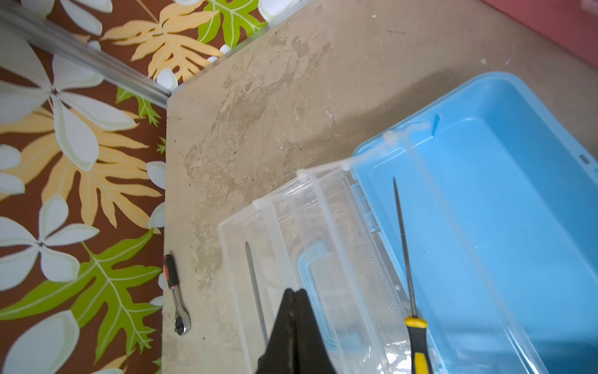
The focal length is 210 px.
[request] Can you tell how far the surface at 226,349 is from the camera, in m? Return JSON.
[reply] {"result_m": 0.361}
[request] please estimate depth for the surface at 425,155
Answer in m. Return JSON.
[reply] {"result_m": 0.268}
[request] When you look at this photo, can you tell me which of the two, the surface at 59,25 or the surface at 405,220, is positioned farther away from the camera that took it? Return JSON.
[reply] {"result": "surface at 59,25"}
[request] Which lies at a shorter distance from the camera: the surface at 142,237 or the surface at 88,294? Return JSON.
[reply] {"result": "surface at 88,294"}
